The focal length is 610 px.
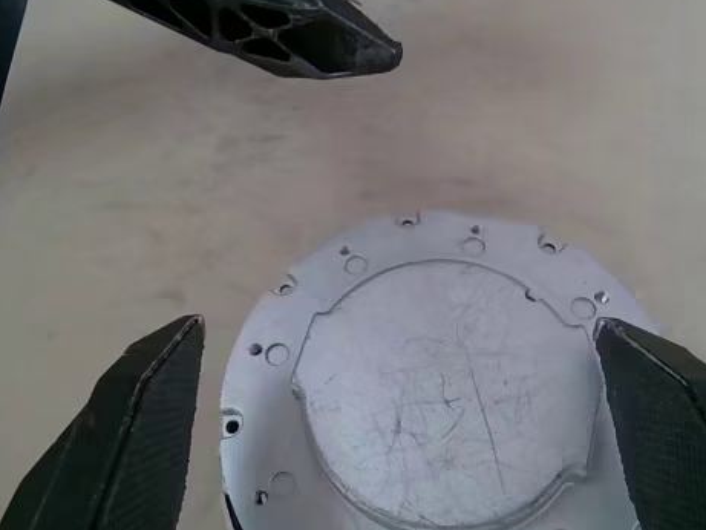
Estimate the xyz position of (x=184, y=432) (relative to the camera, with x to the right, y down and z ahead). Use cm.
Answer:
(-2.5, 2.5, 9.0)

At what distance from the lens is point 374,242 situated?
133 millimetres

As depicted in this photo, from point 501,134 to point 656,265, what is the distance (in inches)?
2.43

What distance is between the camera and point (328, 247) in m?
0.135

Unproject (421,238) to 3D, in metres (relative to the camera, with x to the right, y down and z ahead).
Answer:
(0.015, -0.006, 0.131)

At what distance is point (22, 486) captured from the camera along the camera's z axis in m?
0.066

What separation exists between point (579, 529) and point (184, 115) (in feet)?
0.610

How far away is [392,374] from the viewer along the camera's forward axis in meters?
0.113

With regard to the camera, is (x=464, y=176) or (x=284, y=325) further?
(x=464, y=176)

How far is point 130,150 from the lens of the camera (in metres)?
0.215

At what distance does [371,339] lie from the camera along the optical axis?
0.118 m

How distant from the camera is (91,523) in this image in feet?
0.205

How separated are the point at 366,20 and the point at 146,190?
0.114m

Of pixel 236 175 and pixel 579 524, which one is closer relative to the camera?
pixel 579 524

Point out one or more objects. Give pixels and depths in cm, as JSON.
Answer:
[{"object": "lid", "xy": [440, 395], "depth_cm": 10.9}]

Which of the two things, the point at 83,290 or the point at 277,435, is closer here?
the point at 277,435

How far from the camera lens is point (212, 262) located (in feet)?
0.588

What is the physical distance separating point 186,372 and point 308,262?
0.046m
